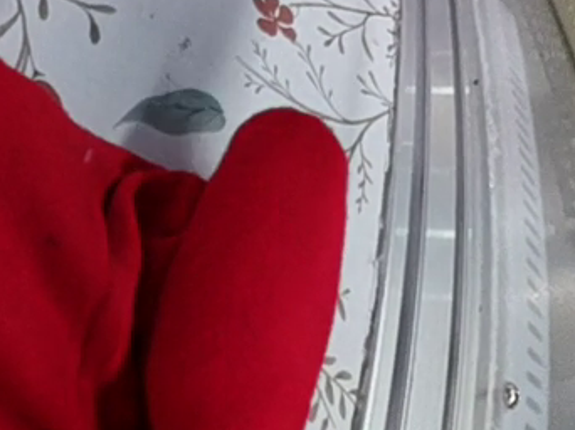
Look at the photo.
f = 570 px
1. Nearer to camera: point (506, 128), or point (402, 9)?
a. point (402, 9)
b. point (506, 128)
a
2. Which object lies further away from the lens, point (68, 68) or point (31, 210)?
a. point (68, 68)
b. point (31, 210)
a
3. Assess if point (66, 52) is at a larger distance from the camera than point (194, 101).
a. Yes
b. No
b
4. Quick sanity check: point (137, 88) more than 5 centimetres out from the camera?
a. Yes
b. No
a
